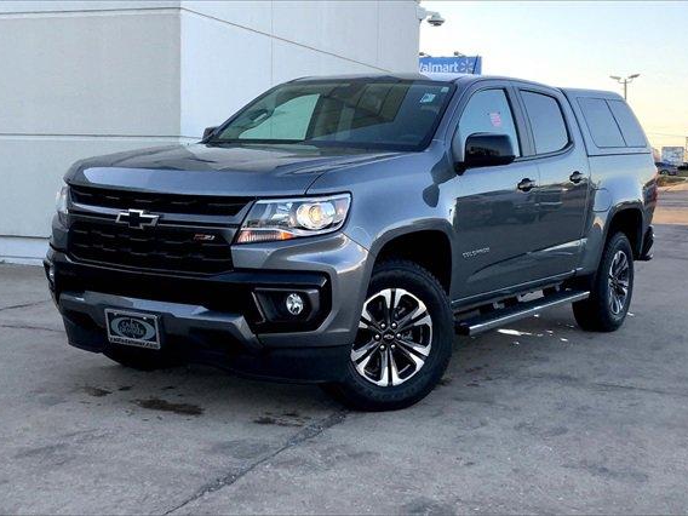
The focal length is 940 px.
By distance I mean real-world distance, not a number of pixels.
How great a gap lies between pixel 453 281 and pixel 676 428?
4.67 feet

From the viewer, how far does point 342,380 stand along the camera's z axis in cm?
468

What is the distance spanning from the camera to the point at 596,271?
733cm

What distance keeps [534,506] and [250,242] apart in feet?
5.74

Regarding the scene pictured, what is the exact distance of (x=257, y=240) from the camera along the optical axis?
4.42 meters

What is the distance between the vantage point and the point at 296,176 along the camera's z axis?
451 cm

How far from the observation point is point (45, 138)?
10.3m

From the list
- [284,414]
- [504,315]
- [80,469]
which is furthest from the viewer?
[504,315]

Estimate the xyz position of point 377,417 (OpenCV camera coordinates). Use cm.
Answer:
(17, 83, 489)

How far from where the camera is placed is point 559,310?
871 centimetres

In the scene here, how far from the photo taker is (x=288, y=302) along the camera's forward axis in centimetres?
441

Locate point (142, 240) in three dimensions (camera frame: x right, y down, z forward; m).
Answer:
(-0.99, -0.09, 4.63)

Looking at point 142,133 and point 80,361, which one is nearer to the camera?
point 80,361

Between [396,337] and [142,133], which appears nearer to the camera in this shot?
[396,337]

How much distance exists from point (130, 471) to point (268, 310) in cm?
97

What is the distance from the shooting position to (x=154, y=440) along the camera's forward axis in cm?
442

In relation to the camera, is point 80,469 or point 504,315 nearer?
point 80,469

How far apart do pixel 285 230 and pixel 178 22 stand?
5.80 metres

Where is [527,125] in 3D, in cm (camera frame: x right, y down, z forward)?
(124, -90, 633)

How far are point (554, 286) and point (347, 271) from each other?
2.72m

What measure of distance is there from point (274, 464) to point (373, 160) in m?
1.67

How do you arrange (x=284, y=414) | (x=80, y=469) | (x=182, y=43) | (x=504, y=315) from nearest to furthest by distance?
(x=80, y=469) < (x=284, y=414) < (x=504, y=315) < (x=182, y=43)

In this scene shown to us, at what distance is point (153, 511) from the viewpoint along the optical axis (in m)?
3.55
